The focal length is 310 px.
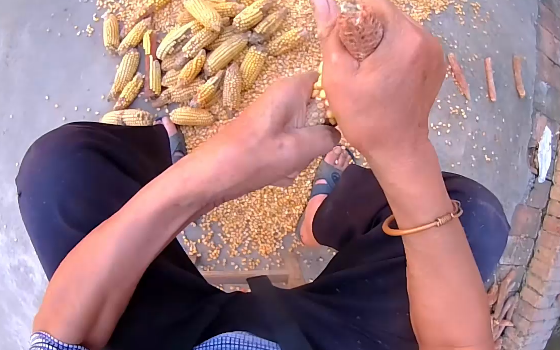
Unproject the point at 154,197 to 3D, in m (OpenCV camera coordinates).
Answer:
(-0.087, 0.013, 0.201)

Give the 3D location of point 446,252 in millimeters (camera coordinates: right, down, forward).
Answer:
(133, 60, 218)

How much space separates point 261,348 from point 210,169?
9.06 inches

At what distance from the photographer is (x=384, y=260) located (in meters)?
0.327

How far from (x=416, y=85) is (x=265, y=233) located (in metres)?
0.615

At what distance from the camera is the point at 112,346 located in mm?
297

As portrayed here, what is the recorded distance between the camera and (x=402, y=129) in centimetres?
19.0

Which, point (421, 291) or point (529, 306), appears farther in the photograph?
point (529, 306)

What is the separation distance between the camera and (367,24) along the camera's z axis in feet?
0.512

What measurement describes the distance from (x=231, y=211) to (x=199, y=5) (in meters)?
0.472

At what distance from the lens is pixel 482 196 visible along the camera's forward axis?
10.93 inches

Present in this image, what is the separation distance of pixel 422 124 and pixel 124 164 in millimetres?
277

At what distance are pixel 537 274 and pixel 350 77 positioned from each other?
45.43 inches

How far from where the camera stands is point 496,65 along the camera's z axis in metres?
0.729

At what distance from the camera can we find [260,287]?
41.1cm

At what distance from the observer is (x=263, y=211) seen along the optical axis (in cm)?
73.6

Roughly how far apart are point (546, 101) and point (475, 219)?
91.4cm

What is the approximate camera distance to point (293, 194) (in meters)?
0.739

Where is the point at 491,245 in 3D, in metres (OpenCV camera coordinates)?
(0.220, 0.069, 0.265)
